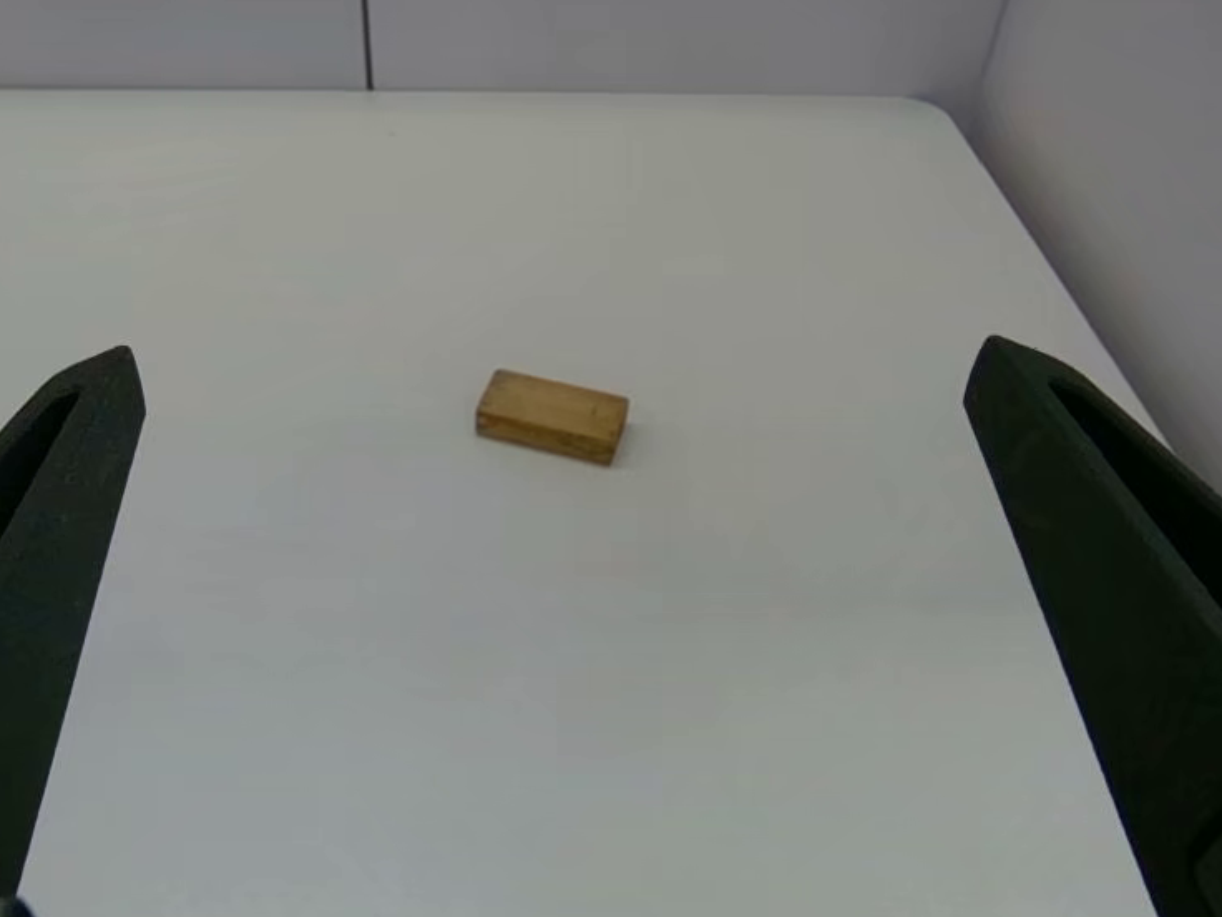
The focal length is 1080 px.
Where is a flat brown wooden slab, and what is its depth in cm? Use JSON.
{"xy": [550, 416], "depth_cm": 43.0}
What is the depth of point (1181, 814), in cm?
8.5
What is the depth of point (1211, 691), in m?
0.082
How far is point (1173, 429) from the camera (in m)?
0.488
